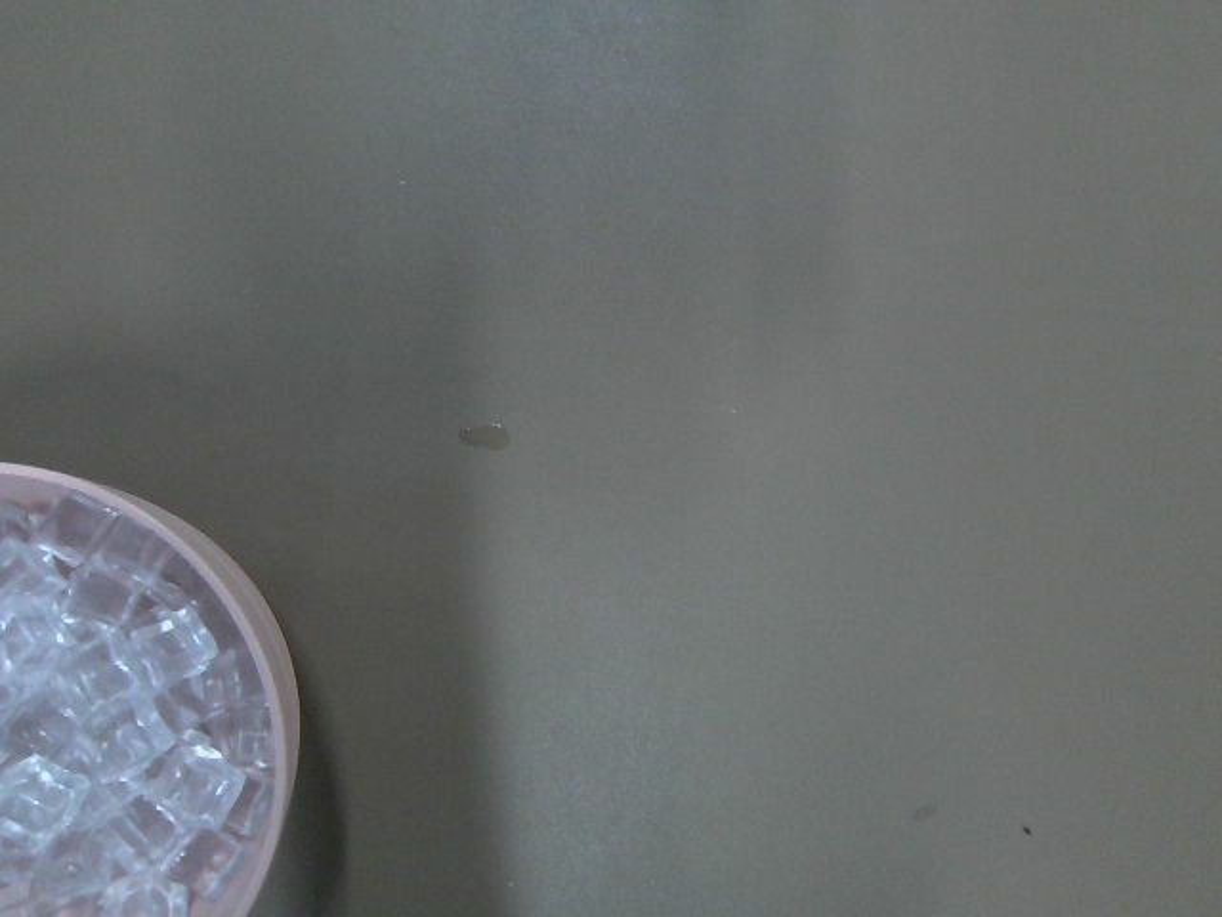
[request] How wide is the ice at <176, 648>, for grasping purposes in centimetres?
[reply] 2.6 cm
